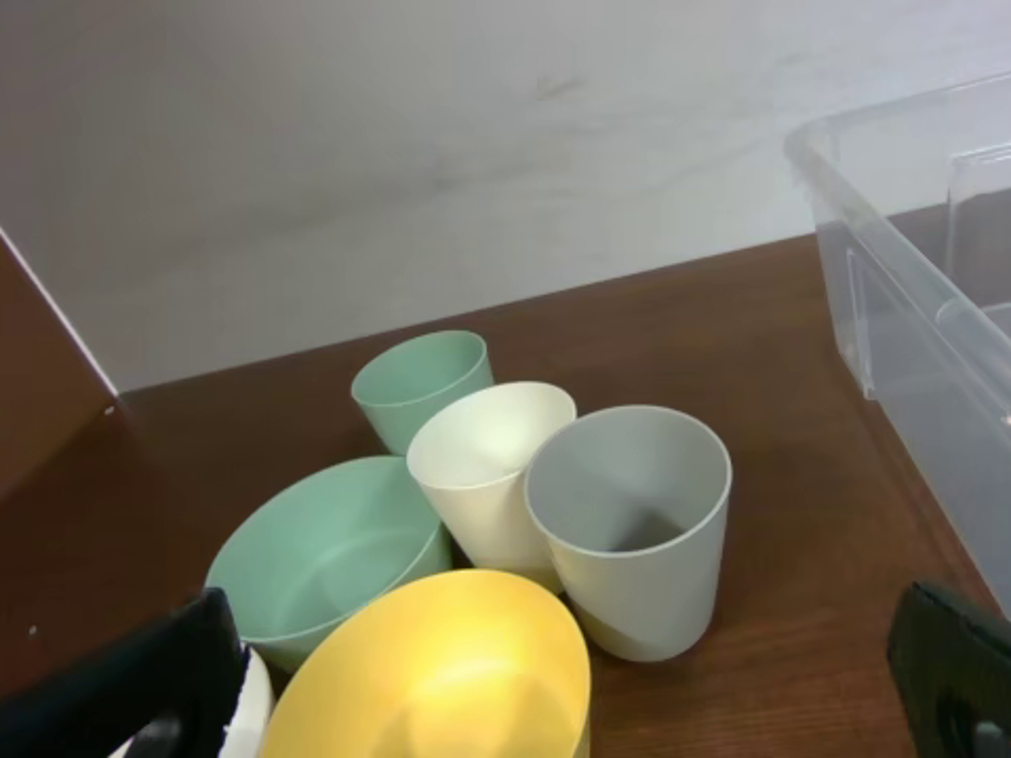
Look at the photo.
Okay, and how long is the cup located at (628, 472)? Roughly 0.096 meters.
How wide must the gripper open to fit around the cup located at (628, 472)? It's about 0.068 meters across.
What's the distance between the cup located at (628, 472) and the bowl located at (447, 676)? Estimated: 0.116 meters.
